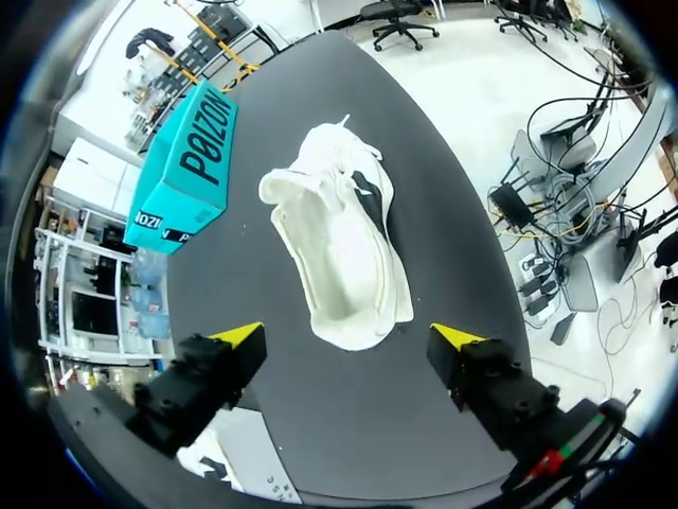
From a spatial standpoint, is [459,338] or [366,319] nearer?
[459,338]

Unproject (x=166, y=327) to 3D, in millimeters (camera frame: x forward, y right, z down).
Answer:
(1668, -1830, 801)

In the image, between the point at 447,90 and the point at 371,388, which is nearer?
the point at 371,388

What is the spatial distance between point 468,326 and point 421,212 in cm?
14.6

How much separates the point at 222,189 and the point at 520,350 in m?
0.57

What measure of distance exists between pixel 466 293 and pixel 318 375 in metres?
0.21

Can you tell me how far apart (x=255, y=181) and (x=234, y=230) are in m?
0.10

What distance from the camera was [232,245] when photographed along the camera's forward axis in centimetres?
37.5

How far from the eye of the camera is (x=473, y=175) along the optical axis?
2.813 ft

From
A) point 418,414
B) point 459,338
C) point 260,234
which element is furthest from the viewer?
point 260,234

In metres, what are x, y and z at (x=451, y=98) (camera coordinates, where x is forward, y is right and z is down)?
(1.093, 0.712, -0.997)

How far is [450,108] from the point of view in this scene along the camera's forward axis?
3.551 feet

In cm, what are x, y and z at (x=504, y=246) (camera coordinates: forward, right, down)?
(73.7, 65.5, -1.3)

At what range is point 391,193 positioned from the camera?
10.70 inches

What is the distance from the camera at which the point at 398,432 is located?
8.02 inches

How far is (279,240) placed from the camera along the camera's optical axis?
33.1 centimetres

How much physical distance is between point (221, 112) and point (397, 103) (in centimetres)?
45.8

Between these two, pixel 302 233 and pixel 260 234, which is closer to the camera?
pixel 302 233

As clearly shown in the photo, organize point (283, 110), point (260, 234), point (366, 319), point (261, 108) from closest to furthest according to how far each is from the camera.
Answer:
point (366, 319) → point (260, 234) → point (283, 110) → point (261, 108)

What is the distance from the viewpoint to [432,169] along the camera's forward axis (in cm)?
26.5

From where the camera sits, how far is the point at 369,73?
0.35 metres

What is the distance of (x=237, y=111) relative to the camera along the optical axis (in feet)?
1.70

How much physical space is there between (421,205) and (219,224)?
379 mm
